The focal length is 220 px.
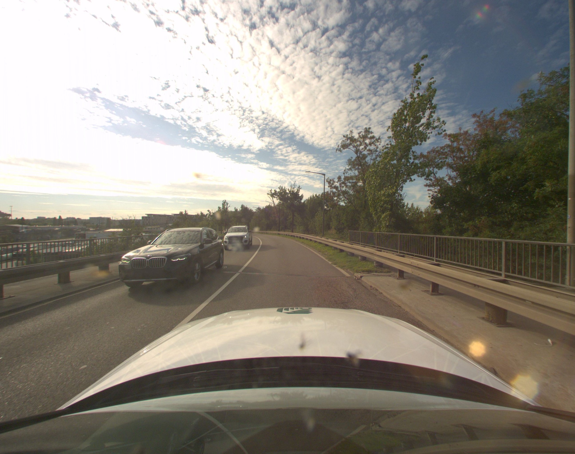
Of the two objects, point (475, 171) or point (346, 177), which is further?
point (346, 177)

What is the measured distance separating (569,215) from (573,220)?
23.3 inches

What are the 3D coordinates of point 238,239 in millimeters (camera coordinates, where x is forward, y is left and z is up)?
(15840, 3907, -1034)

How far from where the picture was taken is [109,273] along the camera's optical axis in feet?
24.3

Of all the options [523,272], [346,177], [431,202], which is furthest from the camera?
[346,177]

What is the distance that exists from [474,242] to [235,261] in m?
9.56

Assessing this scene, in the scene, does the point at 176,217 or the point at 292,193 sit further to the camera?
the point at 176,217

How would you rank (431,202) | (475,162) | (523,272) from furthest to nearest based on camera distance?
(431,202) > (475,162) > (523,272)

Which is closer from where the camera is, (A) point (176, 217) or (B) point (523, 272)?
(B) point (523, 272)

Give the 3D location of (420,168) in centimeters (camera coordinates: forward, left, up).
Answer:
(1160, -695, 304)

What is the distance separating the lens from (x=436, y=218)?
12814 millimetres

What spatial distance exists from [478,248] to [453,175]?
9972 millimetres

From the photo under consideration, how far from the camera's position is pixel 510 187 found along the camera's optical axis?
34.9 ft

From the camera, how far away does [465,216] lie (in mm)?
10867

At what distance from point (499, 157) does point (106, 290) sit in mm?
13115

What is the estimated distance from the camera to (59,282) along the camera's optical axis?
5920mm

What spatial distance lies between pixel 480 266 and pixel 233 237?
44.3ft

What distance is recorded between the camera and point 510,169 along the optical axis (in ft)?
27.4

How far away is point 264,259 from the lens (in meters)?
10.7

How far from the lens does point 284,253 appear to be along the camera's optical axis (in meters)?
12.6

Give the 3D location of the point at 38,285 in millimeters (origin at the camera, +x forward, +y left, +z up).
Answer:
(5851, 6892, -1602)

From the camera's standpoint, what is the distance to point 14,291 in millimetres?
5280

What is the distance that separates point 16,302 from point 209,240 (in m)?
4.25
